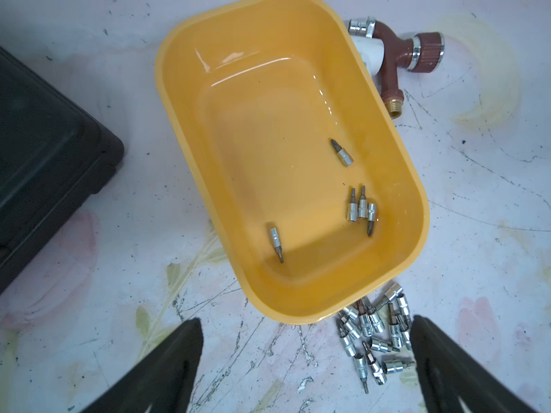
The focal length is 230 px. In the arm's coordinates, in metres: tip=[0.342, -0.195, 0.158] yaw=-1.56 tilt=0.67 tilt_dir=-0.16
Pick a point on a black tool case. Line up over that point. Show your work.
Black tool case: at (52, 154)
Spot straight below the gripper: (288, 284)
Offset right in the picture ≈ -0.169 m
Offset up in the picture ≈ 0.094 m
Picture right, in the arm's axes = (cos(yaw), sin(yaw)) = (cos(-1.56), sin(-1.56)) = (0.011, -1.000)
Picture up, in the arm's axes = (-sin(yaw), cos(yaw)) = (1.000, 0.011)
Move = offset right · picture right + offset up · picture up = -0.169 · (0.011, -1.000) + 0.094 · (1.000, 0.011) = (0.092, 0.170) m
Target = tip + move = (0.342, -0.195) + (0.092, 0.170) = (0.434, -0.025) m
Distance to move = √(0.092² + 0.170²) = 0.193 m
Lined up already (within 0.02 m)? 0.193 ≥ 0.02, so no
